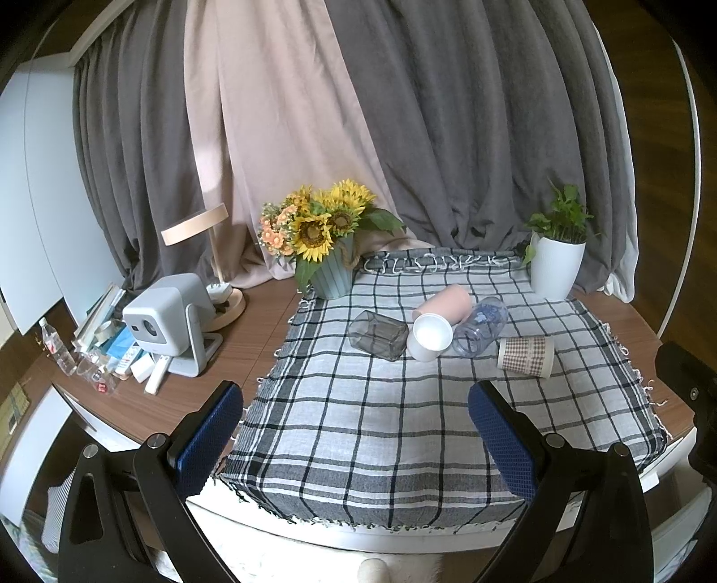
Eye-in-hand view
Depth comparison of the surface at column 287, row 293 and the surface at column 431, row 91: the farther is the surface at column 287, row 293.
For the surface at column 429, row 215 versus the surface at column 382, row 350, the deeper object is the surface at column 429, row 215.
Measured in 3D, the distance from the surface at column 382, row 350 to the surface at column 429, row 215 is 15.7 inches.
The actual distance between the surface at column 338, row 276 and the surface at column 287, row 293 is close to 7.4 inches.
